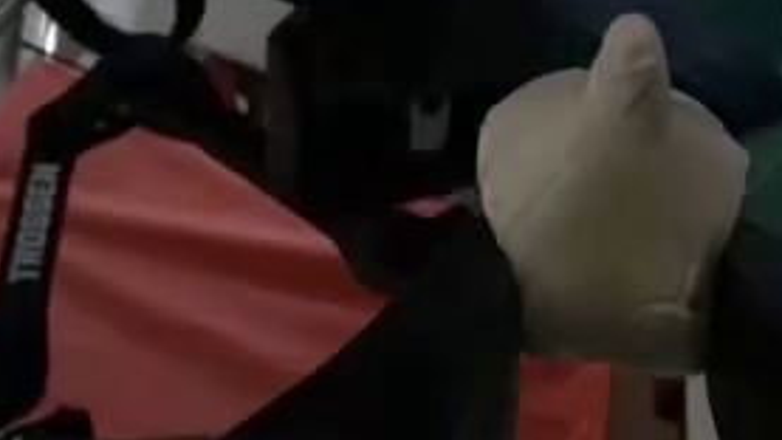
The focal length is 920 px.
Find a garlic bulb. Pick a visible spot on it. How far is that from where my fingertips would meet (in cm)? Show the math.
Where the fingertips would meet: pixel (616, 255), depth ≈ 10.9 cm
Garlic bulb: pixel (602, 196), depth ≈ 9.8 cm
Forward = object depth - fingertip depth = 9.8 - 10.9 = -1.1 cm
Right of the fingertips ≈ -0.3 cm
Down from the fingertips ≈ -0.8 cm
Distance = √(forward² + right² + down²) = √((-1.1)² + (-0.3)² + (-0.8)²) = 1.4 cm
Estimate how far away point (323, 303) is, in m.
2.167
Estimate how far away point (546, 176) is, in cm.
9.9
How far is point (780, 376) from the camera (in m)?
0.078
